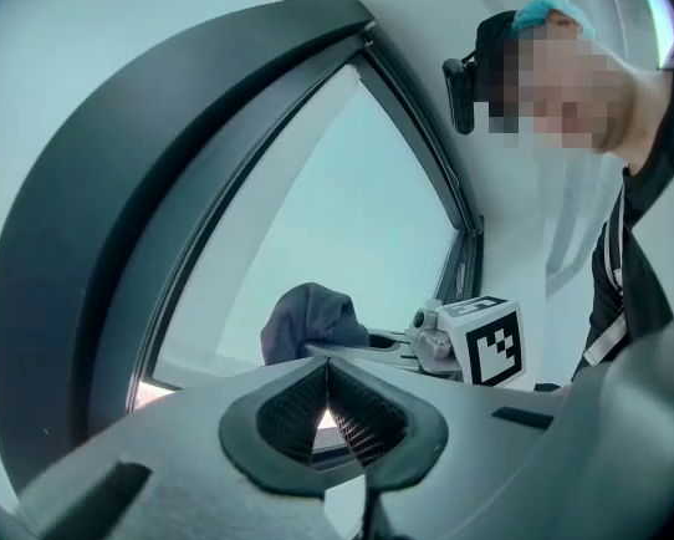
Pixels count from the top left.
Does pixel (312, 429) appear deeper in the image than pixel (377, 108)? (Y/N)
N

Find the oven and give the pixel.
I can't tell, because I don't see any oven.

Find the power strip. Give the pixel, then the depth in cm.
I don't see the power strip anywhere in the frame.

